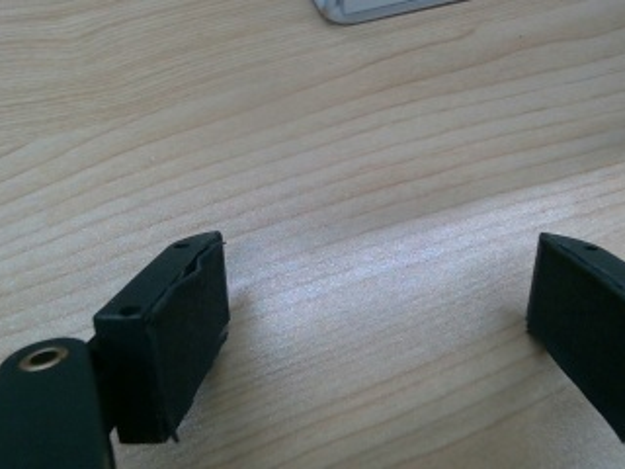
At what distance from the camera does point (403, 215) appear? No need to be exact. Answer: 5 inches
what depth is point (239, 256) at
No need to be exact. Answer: 5 inches
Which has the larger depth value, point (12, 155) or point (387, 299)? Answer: Point (12, 155)
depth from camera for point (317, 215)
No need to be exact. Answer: 5 inches
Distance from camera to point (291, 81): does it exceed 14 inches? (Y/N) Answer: N
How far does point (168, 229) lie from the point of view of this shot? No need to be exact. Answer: 5 inches
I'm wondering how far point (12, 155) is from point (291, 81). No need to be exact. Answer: 4 inches
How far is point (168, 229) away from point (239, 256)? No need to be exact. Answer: 1 inch
